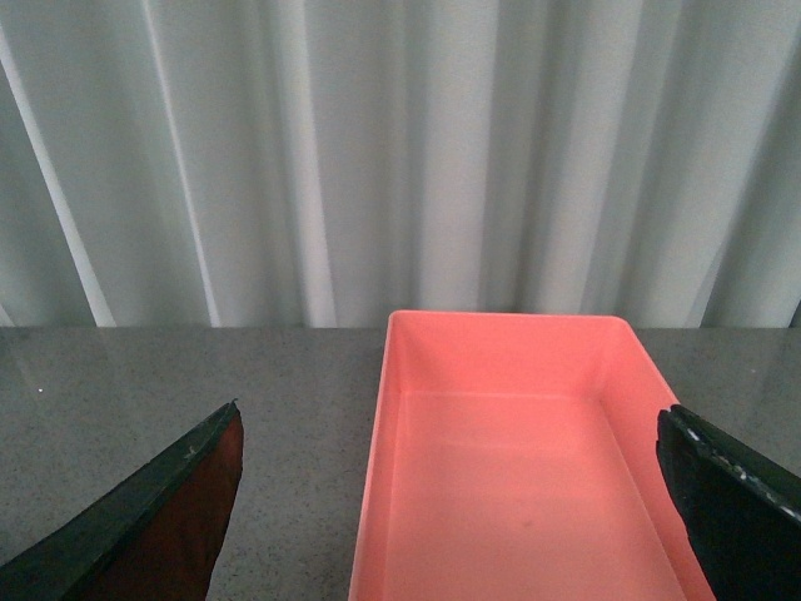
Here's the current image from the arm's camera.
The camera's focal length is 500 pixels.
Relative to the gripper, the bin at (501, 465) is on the right.
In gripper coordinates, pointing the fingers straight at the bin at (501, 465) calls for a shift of 8.6 centimetres to the right and 29.3 centimetres down.
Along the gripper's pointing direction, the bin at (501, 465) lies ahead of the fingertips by 25.5 centimetres.
